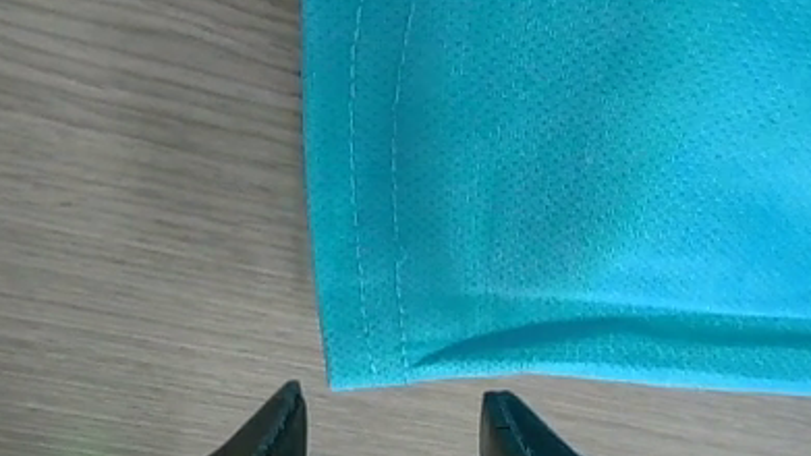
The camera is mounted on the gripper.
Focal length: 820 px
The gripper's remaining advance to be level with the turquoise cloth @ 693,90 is 0.9 inches.
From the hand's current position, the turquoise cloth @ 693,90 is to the right.
